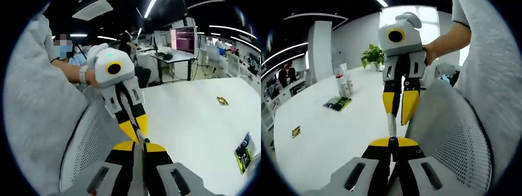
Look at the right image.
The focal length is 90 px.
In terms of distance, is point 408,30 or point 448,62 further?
point 448,62

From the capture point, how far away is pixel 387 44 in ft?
0.43

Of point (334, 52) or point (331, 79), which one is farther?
point (334, 52)

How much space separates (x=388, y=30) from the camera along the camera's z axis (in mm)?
106

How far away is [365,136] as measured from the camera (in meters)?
0.23

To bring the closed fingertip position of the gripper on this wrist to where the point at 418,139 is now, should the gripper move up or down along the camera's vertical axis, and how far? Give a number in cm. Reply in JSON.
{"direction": "down", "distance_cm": 6.9}

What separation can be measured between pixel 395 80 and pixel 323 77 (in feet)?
10.11

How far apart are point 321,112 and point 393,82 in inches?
15.68

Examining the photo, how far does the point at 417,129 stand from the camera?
0.26 m

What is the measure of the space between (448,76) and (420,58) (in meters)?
1.53

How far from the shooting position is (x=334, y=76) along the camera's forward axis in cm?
94.7

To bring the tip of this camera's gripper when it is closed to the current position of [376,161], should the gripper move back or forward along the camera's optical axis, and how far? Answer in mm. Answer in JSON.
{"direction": "back", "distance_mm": 69}

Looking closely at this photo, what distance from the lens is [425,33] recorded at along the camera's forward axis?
1.77 metres

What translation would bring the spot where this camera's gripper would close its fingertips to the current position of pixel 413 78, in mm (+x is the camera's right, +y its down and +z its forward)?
(35, -82, 8)

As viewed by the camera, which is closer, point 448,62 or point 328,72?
point 448,62

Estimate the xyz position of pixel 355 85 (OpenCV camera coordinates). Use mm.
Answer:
(-289, -100, 617)

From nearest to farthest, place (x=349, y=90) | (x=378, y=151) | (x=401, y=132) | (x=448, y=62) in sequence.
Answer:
(x=378, y=151) → (x=401, y=132) → (x=349, y=90) → (x=448, y=62)

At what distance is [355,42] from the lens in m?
2.34

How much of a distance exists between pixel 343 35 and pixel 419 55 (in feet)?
12.21

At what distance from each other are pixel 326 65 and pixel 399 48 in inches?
122.82

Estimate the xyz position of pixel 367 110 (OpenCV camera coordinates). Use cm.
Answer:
(-10.5, 5.3, 34.6)

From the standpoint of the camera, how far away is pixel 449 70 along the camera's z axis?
60.60 inches

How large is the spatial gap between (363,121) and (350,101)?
6.85 inches

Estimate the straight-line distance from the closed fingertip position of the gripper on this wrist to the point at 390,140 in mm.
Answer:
27

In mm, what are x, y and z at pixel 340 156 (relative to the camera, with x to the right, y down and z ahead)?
(-141, 155, 160)

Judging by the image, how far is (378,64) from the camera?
105.4cm

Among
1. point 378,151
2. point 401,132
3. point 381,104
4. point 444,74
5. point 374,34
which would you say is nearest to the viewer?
point 378,151
